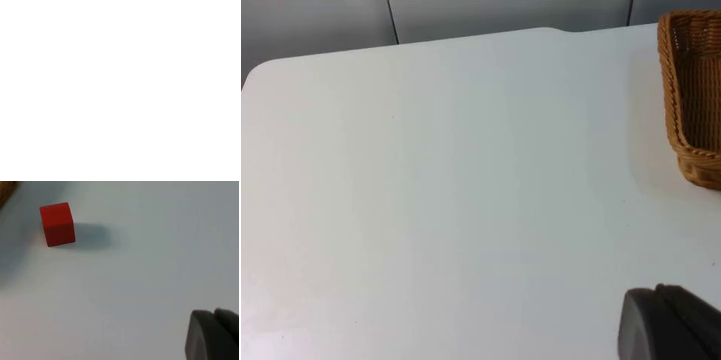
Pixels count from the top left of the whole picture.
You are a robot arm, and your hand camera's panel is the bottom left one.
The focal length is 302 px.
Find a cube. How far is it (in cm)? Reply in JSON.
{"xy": [57, 224], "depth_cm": 47.5}
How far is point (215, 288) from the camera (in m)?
0.45
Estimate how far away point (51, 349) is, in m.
0.40
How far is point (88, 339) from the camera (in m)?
0.40
